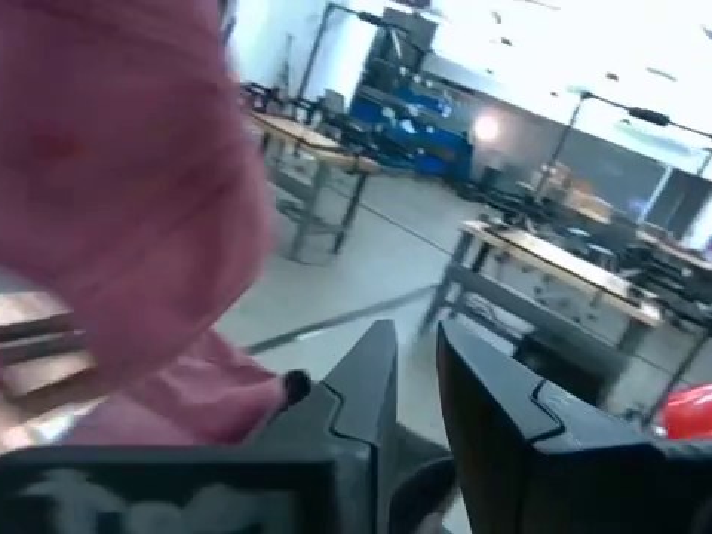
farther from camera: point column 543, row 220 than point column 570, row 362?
Yes
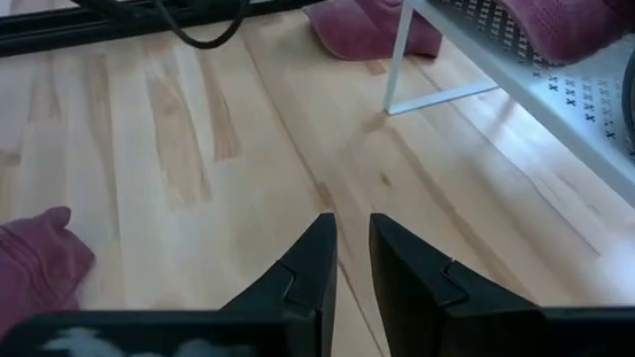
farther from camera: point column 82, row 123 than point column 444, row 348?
Yes
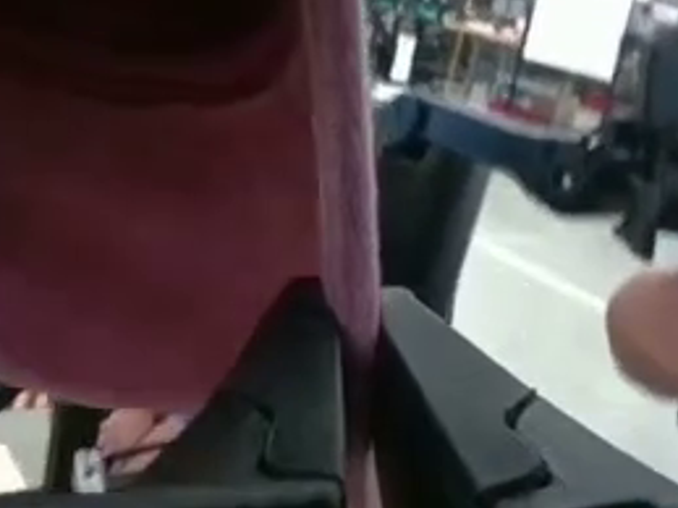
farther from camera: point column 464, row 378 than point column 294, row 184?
No
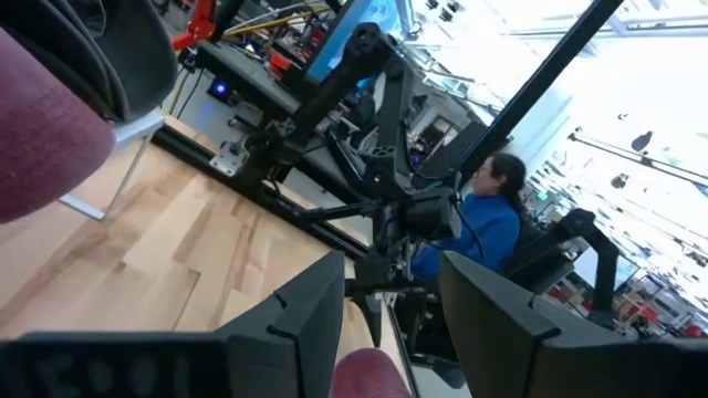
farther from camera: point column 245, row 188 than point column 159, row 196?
Yes
